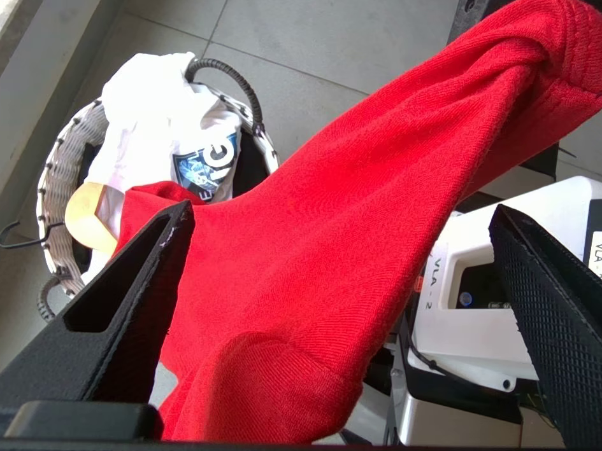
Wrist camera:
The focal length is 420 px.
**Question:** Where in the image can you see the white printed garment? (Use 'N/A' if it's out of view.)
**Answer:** <152, 124>

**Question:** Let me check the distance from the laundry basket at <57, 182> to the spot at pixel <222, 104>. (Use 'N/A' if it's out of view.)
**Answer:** Roughly 27.8cm in a straight line.

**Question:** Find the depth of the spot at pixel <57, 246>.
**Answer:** 61.3cm or so.

